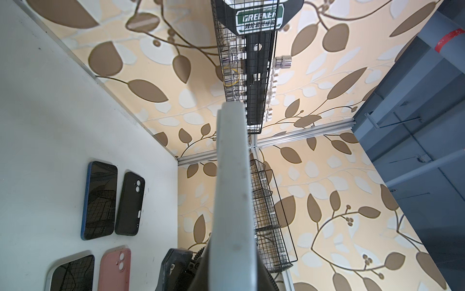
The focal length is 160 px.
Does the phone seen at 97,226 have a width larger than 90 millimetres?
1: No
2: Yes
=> 1
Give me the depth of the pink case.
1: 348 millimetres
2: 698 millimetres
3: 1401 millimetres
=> 1
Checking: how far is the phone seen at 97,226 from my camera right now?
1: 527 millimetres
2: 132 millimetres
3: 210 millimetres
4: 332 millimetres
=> 4
